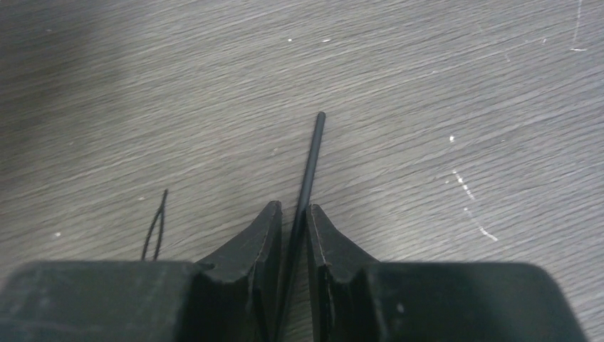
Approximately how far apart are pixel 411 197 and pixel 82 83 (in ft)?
0.64

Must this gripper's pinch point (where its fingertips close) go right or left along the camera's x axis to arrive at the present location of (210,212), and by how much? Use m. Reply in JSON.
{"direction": "left", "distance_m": 0.041}

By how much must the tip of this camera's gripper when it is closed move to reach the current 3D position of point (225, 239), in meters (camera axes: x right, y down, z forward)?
(-0.032, 0.013, 0.000)

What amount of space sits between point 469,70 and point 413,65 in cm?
3.1

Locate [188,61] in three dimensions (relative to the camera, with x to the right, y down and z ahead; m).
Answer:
(-0.065, -0.067, 0.181)

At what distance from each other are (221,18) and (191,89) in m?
0.05

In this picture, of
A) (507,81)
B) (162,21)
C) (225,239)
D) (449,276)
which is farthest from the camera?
(162,21)

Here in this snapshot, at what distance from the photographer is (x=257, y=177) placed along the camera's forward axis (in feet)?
0.52

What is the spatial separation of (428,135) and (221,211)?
0.11 metres

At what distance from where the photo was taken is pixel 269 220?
0.12 m

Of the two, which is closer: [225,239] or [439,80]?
[225,239]

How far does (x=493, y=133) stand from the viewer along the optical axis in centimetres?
16.1

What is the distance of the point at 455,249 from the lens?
0.14 meters

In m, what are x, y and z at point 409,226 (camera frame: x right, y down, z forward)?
(0.053, 0.025, 0.148)

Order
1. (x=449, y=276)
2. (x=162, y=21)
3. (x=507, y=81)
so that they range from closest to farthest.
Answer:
(x=449, y=276) < (x=507, y=81) < (x=162, y=21)

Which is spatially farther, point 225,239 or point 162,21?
point 162,21

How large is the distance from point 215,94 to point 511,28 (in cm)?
17.8

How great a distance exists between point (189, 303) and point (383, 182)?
0.13 m

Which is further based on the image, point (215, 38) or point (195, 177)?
point (215, 38)

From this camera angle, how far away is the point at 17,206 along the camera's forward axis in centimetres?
15.8

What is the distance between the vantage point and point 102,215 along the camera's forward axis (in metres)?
0.15

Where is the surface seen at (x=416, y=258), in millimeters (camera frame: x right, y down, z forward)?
(55, 39, 144)

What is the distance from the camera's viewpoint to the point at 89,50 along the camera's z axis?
0.610 feet

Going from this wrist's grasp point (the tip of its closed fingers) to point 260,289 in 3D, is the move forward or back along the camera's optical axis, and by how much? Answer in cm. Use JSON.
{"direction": "back", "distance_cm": 8.0}

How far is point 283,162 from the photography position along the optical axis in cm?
16.0

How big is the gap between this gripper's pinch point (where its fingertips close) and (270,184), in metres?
0.02

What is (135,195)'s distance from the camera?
0.518ft
